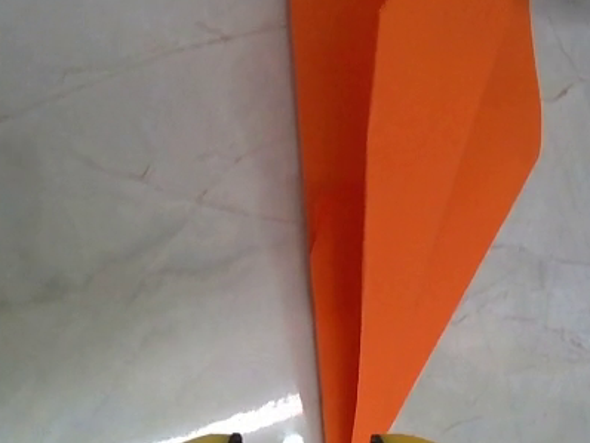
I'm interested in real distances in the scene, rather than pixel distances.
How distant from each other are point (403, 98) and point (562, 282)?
0.356 feet

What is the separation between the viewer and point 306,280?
0.16 metres

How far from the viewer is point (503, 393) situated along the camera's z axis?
197 millimetres

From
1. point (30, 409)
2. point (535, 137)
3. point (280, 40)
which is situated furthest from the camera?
point (535, 137)

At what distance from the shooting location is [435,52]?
148mm

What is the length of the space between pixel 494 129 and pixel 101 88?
0.396ft

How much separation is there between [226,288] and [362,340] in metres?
0.04

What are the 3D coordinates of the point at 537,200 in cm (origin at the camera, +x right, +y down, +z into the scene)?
(8.4, -0.7, 20.0)

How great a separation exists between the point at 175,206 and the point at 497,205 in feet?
0.35

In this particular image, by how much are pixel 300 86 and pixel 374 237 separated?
44 millimetres

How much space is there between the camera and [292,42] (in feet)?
0.49

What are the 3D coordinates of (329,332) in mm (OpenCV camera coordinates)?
(10, 31, 159)

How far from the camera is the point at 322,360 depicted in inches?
6.24

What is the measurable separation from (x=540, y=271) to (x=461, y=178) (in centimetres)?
5.2

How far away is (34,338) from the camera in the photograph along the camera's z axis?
0.12 m

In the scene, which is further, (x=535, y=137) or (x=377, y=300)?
(x=535, y=137)

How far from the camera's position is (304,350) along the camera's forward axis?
6.20 inches

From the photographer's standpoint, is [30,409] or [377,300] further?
[377,300]

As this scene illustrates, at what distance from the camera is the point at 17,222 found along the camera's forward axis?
0.12 meters

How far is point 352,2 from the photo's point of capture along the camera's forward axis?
158 millimetres

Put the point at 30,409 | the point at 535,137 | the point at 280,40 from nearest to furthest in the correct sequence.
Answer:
the point at 30,409 < the point at 280,40 < the point at 535,137

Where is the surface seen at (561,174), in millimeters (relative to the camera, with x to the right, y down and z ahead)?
(94, -17, 205)
